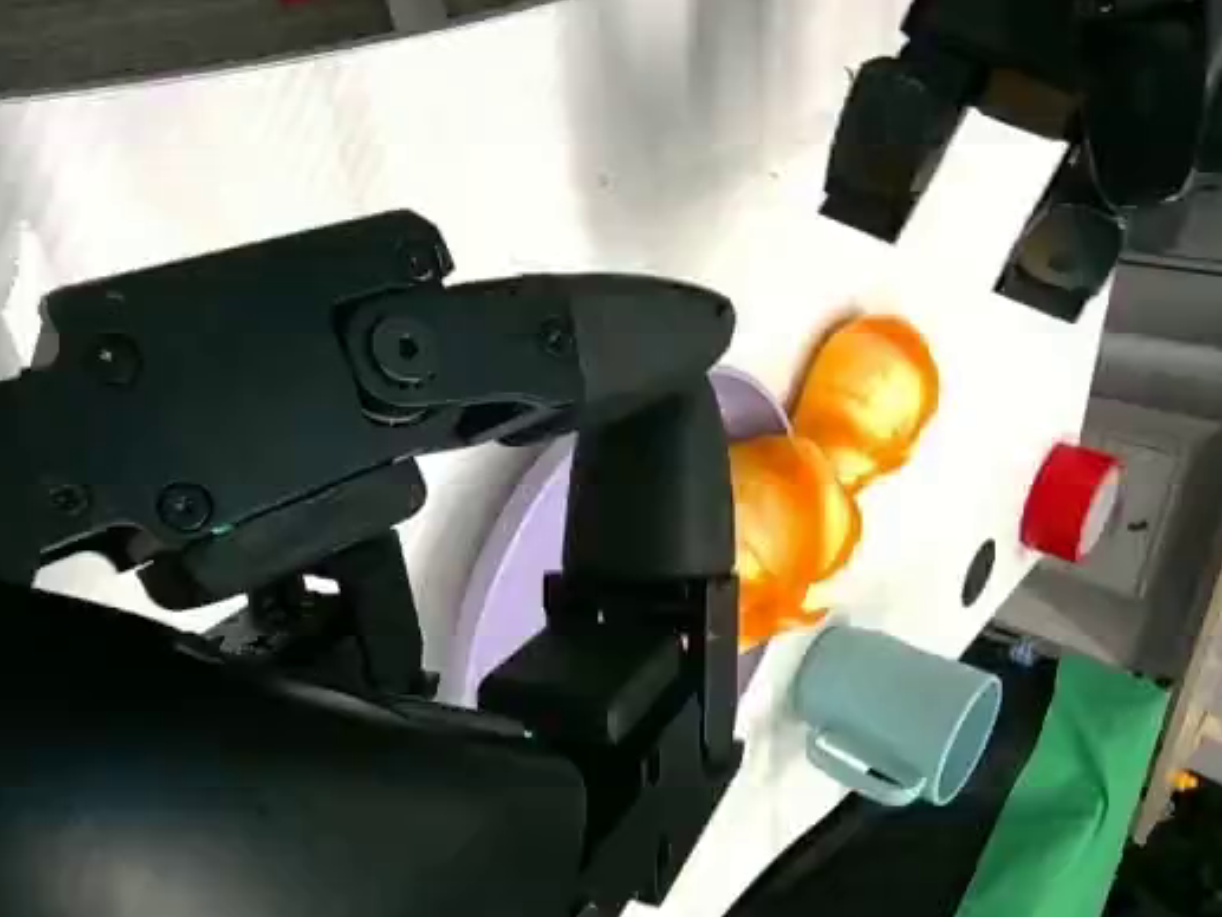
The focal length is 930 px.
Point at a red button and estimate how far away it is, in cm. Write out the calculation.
Pixel: (1069, 499)
Edges: (1049, 555), (1092, 448)
Apparent size = √((1092 − 1049)² + (555 − 448)²) = 115 px
Actual size ≈ 9.3 cm
Depth = focal length × actual size / apparent size = 930 × 9.3 / 115 = 75.2 cm
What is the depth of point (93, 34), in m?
0.780
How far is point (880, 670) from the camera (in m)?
0.509
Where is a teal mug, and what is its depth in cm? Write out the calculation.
Pixel: (894, 714)
Edges: (787, 683), (982, 756)
Apparent size = √((982 − 787)² + (756 − 683)²) = 208 px
Actual size ≈ 11.4 cm
Depth = focal length × actual size / apparent size = 930 × 11.4 / 208 = 51.0 cm
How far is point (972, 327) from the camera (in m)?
0.546
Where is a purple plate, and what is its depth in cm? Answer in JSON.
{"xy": [485, 596], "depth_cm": 28.0}
